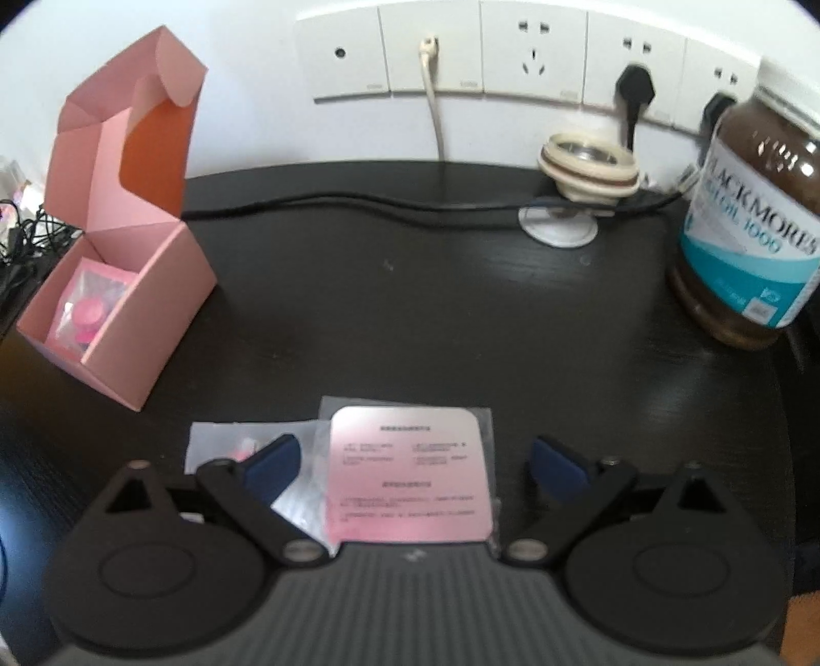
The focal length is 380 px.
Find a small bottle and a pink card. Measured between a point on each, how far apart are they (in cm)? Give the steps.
Small bottle: pixel (727, 283), depth ≈ 15.1 cm
Pink card: pixel (408, 470), depth ≈ 14.8 cm
Gap in the image plane ≈ 19.2 cm
Depth gap = 15.1 − 14.8 = 0.3 cm
Straight-line distance = √(gap in the image plane² + depth gap²) = √(19.2² + 0.3²) = 19.2 cm
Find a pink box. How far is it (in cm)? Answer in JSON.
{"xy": [138, 114], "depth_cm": 14.6}
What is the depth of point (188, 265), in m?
0.218
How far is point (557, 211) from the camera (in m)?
0.259
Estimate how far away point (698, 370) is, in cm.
17.1
